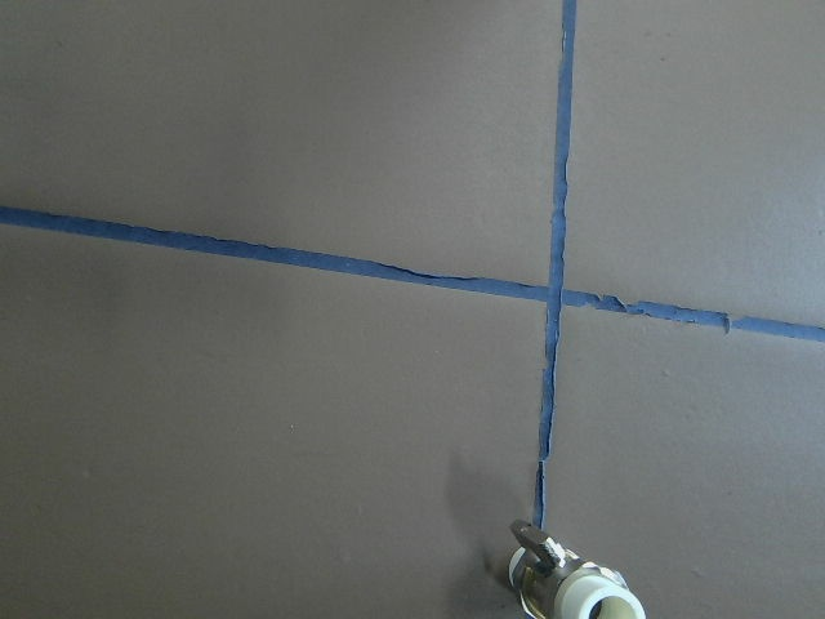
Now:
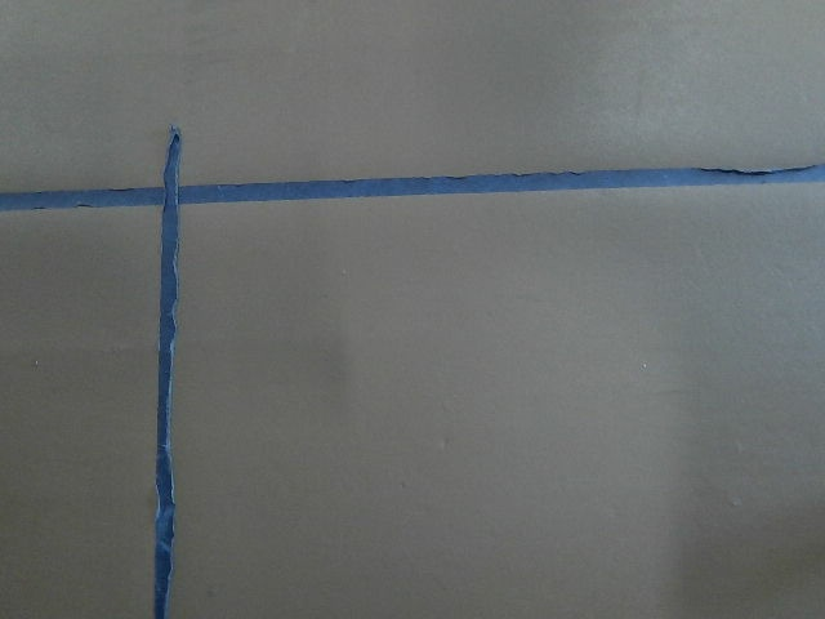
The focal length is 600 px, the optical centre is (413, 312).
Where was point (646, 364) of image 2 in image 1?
[293, 425]
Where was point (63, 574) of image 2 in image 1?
out of view
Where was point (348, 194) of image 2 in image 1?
[50, 226]
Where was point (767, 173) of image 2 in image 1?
[434, 277]
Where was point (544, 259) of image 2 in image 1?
[222, 318]
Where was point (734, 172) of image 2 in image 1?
[406, 271]
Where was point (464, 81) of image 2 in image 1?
[186, 146]
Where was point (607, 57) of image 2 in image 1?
[320, 152]
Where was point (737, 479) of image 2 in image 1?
[351, 537]
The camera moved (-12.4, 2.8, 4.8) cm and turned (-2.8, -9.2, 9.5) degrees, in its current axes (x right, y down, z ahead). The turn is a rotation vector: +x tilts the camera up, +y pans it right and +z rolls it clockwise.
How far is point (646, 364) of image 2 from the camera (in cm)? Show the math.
In image 1: (293, 425)
Lens distortion: small
Without the rotation = (293, 425) rotated by (2.8, 9.2, -9.5) degrees = (408, 403)
Parallax in x = 408 - 646 = -238 px
Pixels from centre = 408 - 413 = -5 px
Depth = (focal length · move right - pixels from centre · move ahead) / parallax = (600 · (-12.4) - (-5) · 4.8) / (-238) = (-7440 - (-24)) / (-238) = -7416 / (-238) = 31.2 cm
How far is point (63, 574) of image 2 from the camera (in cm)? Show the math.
In image 1: out of view, so can't triangulate
Depth ≈ 30.1 cm
